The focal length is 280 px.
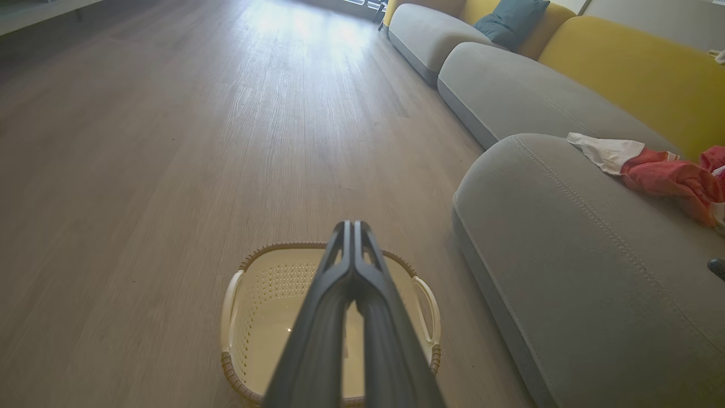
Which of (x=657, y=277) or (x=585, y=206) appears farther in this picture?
(x=585, y=206)

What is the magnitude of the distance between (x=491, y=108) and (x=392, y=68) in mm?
922

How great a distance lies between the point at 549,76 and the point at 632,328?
1.167m

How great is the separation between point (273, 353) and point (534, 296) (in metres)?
0.458

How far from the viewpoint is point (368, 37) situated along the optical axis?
7.885 ft

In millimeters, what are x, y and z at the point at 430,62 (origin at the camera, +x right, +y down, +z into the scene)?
(440, -842, 1732)

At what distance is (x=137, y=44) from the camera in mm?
1198

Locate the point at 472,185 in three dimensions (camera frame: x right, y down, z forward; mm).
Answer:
(273, -28, 674)

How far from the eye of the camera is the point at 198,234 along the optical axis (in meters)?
0.603

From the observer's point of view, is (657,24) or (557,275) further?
(657,24)

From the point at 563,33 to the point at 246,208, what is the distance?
6.074 feet

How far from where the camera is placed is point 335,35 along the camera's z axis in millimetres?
2177

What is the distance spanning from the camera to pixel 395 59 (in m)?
2.093

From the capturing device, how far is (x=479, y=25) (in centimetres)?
189.0

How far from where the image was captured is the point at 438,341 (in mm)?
400

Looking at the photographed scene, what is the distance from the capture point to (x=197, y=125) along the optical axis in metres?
0.882

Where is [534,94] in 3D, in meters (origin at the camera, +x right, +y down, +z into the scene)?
(0.659, -0.386, 1.031)

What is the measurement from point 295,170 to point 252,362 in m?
0.530

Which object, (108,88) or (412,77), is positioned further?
(412,77)

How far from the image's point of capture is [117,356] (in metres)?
0.413

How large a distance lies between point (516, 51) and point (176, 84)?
6.045ft

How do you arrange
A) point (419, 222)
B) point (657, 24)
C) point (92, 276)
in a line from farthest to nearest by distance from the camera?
point (657, 24) → point (419, 222) → point (92, 276)

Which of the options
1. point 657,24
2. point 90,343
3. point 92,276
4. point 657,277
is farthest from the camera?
point 657,24
